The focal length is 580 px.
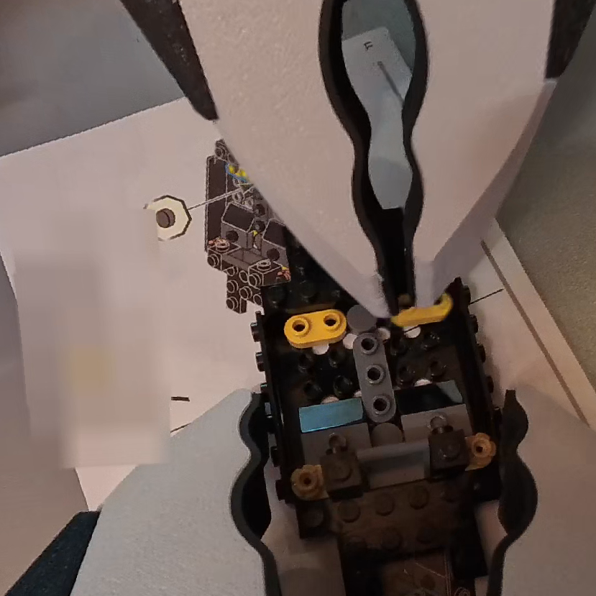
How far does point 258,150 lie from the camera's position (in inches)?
4.74

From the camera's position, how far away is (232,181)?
18.3 cm

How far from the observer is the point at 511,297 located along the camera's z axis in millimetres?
156

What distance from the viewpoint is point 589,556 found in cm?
7.0

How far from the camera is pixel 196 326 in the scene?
16.4 cm

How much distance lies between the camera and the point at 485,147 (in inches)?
4.48
